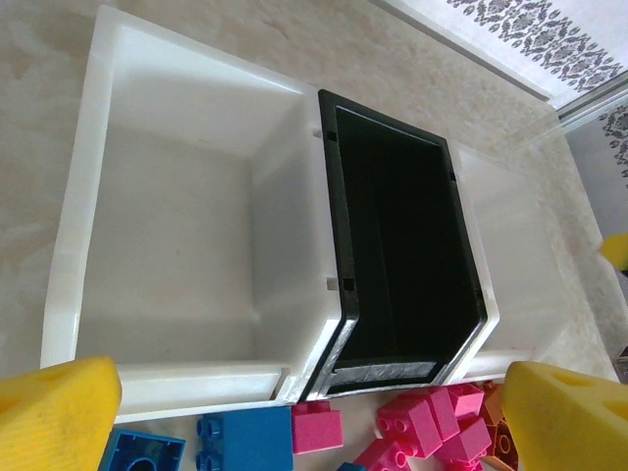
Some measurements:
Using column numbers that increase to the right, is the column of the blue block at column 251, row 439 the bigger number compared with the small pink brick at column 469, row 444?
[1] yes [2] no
2

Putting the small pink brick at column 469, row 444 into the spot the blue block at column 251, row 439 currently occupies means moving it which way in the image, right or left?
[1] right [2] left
2

